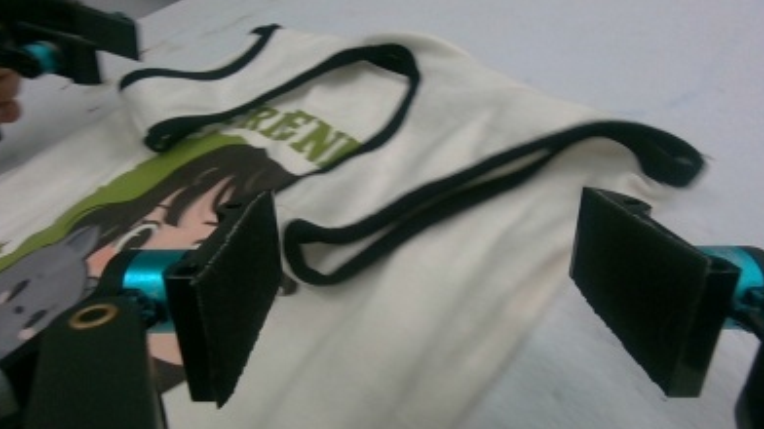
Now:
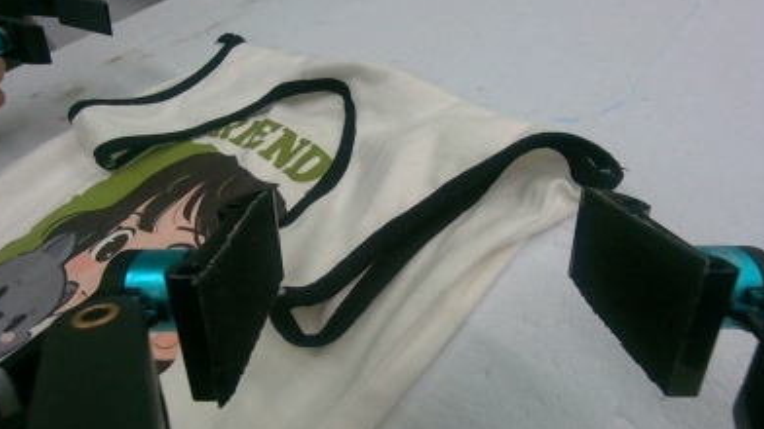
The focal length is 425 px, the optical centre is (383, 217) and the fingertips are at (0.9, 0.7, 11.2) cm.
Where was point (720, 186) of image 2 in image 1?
out of view
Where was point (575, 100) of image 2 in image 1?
[638, 91]
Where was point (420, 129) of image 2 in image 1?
[461, 118]
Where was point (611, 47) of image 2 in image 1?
[674, 35]
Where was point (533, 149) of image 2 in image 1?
[587, 138]
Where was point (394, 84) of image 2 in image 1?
[435, 71]
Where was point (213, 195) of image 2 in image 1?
[242, 189]
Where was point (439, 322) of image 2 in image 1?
[498, 336]
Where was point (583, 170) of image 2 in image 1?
[654, 161]
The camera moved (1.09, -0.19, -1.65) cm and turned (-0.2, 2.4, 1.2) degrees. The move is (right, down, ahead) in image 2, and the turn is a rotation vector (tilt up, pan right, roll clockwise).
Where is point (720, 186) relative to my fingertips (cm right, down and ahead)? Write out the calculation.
Match in image 1: out of view, so can't triangulate
Depth ≈ 16.8 cm
Right of the camera ≈ 13.5 cm
Down from the camera ≈ -1.3 cm
Offset = (right, down, depth) - fingertips = (13.5, -1.3, 16.8) - (0.9, 0.7, 11.2) = (12.6, -2.0, 5.6) cm
Would the fingertips close on that exact spot? no
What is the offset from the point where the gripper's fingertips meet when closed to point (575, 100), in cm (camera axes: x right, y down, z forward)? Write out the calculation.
Match in image 1: (638, 91)
Lens distortion: small
Corrected for the turn = (638, 91) rotated by (0.2, -2.4, -1.2) degrees = (612, 87)
Shift in x = 612 - 575 = 37 px
Pixels from centre = 612 - 383 = 229 px
Depth = (focal length · move right - pixels from centre · move ahead) / shift = (425 · 1.09 - 229 · (-1.65)) / 37 = (463.25 - (-377.85)) / 37 = 841.1 / 37 = 22.7 cm
Right of the camera ≈ 10.4 cm
Down from the camera ≈ -6.3 cm
Offset = (right, down, depth) - fingertips = (10.4, -6.3, 22.7) - (0.9, 0.7, 11.2) = (9.5, -7.0, 11.5) cm
Would the fingertips close on that exact spot? no
